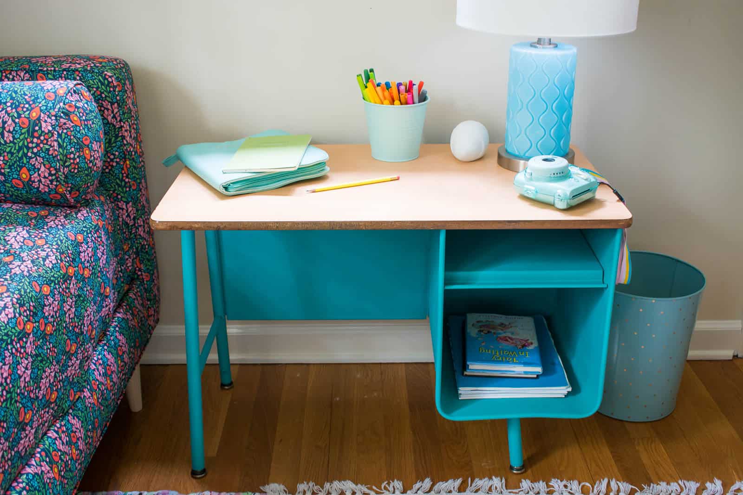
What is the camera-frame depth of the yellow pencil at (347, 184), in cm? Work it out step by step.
Opposite edges: (307, 192), (399, 177)
Actual span across the view ~ 18.7 cm
Span in pixels = sqrt((399 - 307)**2 + (192 - 177)**2) = 93 px
Focal length ~ 680 px
Depth = focal length * actual span / span in pixels = 680 * 18.7 / 93 = 136.7 cm
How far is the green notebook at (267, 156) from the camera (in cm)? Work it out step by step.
Opposite edges: (223, 171), (310, 136)
Actual span across the view ~ 19.2 cm
Span in pixels = sqrt((310 - 223)**2 + (171 - 136)**2) = 94 px
Depth = focal length * actual span / span in pixels = 680 * 19.2 / 94 = 138.9 cm
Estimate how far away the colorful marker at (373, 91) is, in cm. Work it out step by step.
Opposite edges: (370, 79), (380, 104)
Actual span across the view ~ 5.6 cm
Span in pixels = sqrt((380 - 370)**2 + (104 - 79)**2) = 27 px
Depth = focal length * actual span / span in pixels = 680 * 5.6 / 27 = 141.0 cm
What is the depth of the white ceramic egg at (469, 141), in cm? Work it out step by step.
Opposite edges: (469, 120), (469, 162)
Actual span across the view ~ 9.2 cm
Span in pixels = 162 - 120 = 42 px
Depth = focal length * actual span / span in pixels = 680 * 9.2 / 42 = 149.0 cm
